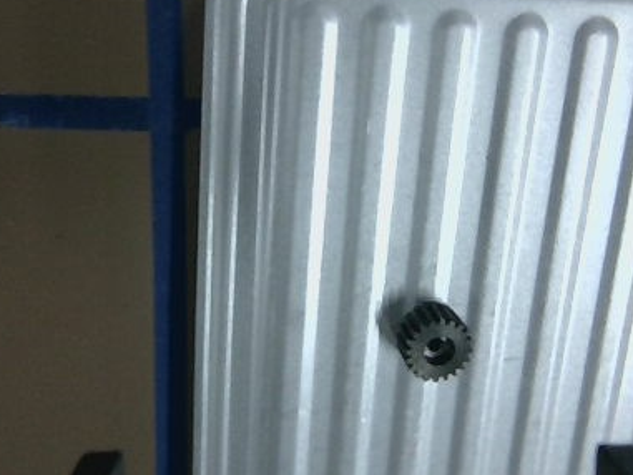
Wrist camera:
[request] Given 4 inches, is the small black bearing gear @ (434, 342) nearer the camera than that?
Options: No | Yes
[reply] No
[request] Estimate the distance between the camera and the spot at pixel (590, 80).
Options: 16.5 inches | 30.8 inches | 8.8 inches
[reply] 8.8 inches
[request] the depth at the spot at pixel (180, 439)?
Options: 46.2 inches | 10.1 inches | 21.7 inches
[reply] 10.1 inches
